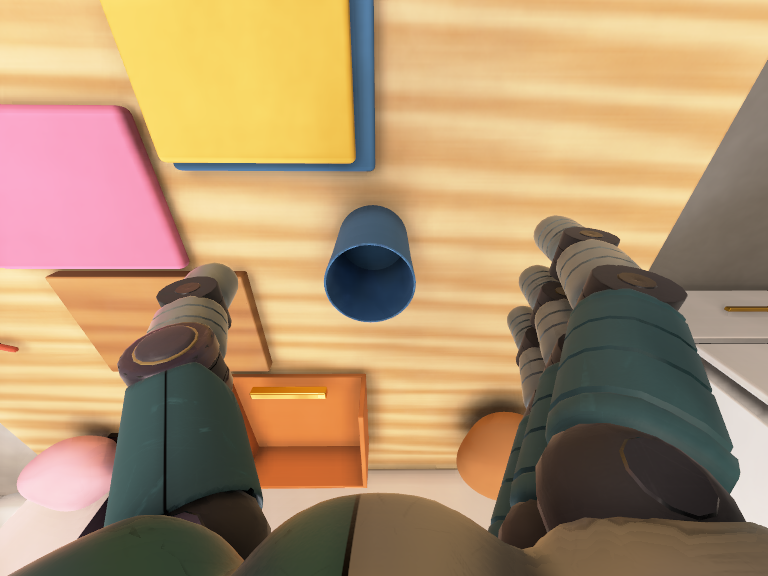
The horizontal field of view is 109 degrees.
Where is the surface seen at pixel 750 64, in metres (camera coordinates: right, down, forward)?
(0.361, -0.220, 0.269)

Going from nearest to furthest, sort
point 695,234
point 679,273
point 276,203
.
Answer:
point 276,203
point 695,234
point 679,273

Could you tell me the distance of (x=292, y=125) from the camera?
261 mm

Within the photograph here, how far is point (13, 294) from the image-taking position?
397mm

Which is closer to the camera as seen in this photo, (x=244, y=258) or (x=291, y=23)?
(x=291, y=23)

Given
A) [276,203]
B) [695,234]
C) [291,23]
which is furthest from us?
[695,234]

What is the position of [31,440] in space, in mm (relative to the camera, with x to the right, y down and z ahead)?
(-754, 326, 584)

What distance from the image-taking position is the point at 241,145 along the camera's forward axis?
0.27 metres

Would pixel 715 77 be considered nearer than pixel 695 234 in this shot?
Yes

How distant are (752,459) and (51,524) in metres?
1.69

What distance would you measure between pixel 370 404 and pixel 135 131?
0.52 m

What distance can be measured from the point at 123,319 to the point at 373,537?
20.59 inches

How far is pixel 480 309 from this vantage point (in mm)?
418

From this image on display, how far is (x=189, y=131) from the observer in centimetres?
26.3

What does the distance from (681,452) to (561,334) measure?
94 millimetres

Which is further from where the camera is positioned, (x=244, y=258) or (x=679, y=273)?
(x=679, y=273)

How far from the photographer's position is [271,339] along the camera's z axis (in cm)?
44.5

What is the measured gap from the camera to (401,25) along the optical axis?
252 mm

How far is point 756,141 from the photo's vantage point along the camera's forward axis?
3.104ft

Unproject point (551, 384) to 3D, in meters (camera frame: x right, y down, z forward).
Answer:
(0.068, 0.039, 0.111)

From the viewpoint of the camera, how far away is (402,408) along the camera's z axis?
21.24 inches

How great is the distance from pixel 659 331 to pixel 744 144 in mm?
1555

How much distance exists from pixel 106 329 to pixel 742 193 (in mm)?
1929
